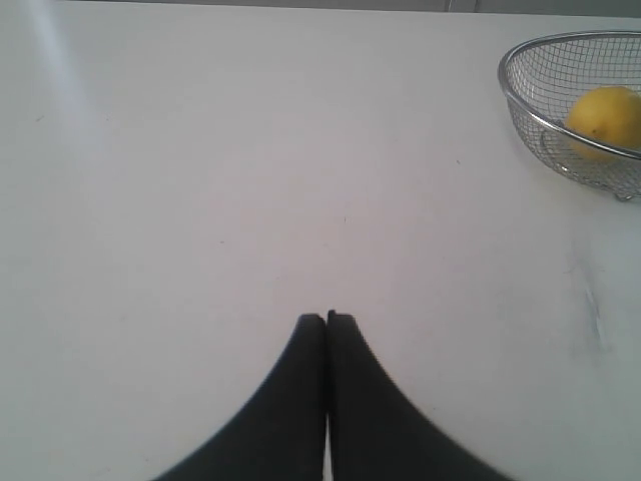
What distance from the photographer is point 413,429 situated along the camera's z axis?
0.234 ft

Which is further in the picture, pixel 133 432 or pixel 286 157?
pixel 286 157

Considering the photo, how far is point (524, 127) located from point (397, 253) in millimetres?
189

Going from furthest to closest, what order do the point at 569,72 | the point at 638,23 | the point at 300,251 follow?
the point at 638,23 → the point at 569,72 → the point at 300,251

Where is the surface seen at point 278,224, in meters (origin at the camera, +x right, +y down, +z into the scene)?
(-0.027, 0.004, 0.338)

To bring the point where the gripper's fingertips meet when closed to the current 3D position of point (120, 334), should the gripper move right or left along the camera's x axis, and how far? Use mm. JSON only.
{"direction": "left", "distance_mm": 108}

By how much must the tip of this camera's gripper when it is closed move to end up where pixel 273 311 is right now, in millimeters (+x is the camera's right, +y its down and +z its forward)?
(-27, 21, 162)

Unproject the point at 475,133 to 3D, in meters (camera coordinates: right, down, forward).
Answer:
(0.140, -0.076, 0.443)

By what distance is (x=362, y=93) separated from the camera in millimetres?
491

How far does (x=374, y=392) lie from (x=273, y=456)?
23 mm

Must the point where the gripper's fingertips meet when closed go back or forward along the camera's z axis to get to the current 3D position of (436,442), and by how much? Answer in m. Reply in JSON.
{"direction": "back", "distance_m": 0.052}

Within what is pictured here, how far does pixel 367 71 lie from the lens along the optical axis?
52.9cm

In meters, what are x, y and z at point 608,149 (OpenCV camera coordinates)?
(0.185, -0.044, 0.319)

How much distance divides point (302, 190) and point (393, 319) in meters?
0.129

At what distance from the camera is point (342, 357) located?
0.094 meters

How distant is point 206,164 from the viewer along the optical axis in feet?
1.274

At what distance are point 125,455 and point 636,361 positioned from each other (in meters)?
0.260

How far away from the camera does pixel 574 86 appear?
1.528 feet

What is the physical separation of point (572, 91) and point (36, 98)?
495 millimetres

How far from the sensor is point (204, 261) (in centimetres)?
30.9

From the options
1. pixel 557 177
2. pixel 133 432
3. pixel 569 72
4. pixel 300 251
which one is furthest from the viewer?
pixel 569 72

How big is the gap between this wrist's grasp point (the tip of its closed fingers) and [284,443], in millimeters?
53

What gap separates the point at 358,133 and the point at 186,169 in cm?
15.1

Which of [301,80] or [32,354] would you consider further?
[301,80]

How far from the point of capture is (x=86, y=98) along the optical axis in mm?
459

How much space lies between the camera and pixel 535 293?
0.987 feet
